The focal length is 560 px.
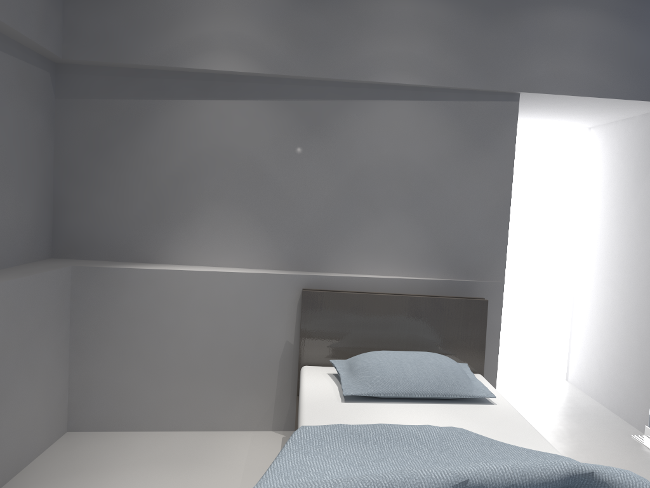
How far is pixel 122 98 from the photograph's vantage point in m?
3.18

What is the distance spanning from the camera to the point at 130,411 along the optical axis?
10.1 feet

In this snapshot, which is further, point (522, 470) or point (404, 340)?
point (404, 340)

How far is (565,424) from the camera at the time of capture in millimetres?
3564

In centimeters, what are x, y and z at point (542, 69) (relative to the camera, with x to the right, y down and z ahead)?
(124, -100, 322)

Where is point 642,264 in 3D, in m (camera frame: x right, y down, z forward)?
(2.02, 0.13, 3.59)

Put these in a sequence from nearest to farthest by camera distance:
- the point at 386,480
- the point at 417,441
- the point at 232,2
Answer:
1. the point at 386,480
2. the point at 417,441
3. the point at 232,2

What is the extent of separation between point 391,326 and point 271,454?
0.92 m

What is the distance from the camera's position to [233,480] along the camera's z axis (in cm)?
261

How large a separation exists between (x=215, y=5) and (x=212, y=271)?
57.2 inches

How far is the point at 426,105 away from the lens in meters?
3.24

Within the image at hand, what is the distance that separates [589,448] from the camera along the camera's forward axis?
10.5ft

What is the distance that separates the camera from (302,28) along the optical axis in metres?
3.11

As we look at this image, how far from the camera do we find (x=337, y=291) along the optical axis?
10.3 feet

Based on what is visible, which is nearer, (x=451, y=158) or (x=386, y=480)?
(x=386, y=480)

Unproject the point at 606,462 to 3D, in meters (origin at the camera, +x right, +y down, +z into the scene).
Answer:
(1.52, 1.18, 3.03)

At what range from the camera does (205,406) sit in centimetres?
313

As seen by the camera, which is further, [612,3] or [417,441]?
[612,3]

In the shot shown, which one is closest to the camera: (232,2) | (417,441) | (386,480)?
(386,480)

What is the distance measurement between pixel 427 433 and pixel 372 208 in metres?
1.52

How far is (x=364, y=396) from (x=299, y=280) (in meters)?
0.81

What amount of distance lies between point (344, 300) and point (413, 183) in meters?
0.80

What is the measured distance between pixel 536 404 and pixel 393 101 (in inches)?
90.7
